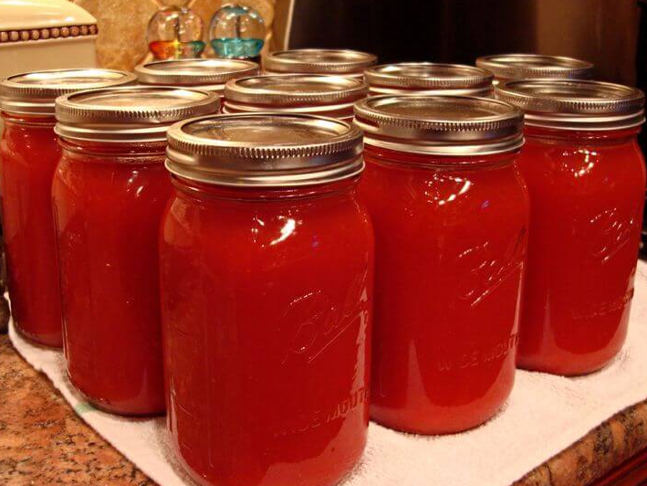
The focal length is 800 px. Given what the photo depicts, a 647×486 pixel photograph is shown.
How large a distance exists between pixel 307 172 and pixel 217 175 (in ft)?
0.16

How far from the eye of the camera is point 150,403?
588mm

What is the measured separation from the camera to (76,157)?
1.80 ft

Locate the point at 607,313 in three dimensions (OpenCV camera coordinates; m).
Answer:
(0.24, 0.06, 0.66)

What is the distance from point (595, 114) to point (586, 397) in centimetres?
22

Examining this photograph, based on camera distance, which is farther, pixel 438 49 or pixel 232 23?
pixel 438 49

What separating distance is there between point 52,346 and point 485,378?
0.37 meters

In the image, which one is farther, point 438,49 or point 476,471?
point 438,49

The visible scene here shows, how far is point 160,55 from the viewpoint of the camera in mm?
1077

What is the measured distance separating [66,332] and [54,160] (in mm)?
140

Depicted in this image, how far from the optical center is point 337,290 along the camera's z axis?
474 millimetres

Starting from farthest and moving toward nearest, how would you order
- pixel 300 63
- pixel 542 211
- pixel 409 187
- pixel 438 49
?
pixel 438 49 → pixel 300 63 → pixel 542 211 → pixel 409 187

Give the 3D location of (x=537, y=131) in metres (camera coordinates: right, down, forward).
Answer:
(0.16, -0.09, 0.61)

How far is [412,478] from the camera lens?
0.53m

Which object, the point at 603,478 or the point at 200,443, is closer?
the point at 200,443

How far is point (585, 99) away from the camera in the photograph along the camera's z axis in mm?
599

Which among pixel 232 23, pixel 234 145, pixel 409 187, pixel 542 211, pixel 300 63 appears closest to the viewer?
pixel 234 145

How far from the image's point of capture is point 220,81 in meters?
0.69

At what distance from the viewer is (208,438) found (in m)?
0.50

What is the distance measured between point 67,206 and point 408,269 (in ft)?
0.80

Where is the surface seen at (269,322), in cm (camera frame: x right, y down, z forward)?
(-3, 5, 46)

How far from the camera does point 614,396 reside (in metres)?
0.65

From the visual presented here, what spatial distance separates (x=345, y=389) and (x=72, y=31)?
20.6 inches
